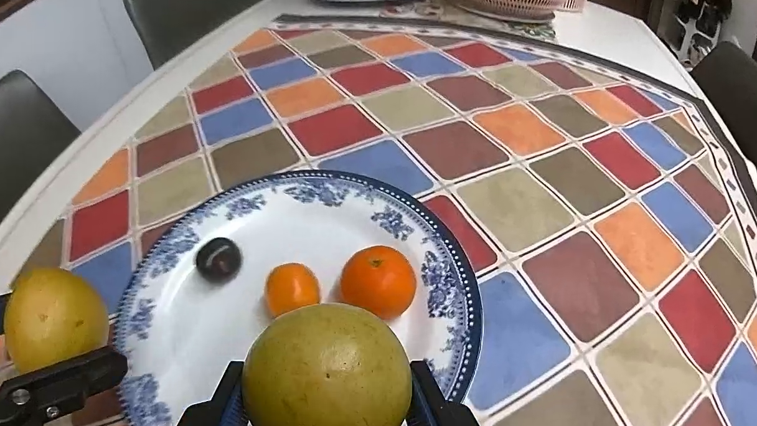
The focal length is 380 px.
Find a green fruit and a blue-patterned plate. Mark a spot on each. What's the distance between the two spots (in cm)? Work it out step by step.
Green fruit: pixel (326, 378), depth ≈ 9.3 cm
Blue-patterned plate: pixel (181, 328), depth ≈ 22.0 cm
Difference in the image plane ≈ 8.9 cm
Depth difference = 22.0 - 9.3 = 12.7 cm
Total distance = √(difference in the image plane² + depth difference²) = √(8.9² + 12.7²) = 15.5 cm
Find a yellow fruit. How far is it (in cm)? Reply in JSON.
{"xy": [56, 317], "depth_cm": 11.5}
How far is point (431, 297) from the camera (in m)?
0.204
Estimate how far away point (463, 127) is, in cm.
30.6
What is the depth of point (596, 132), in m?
0.290
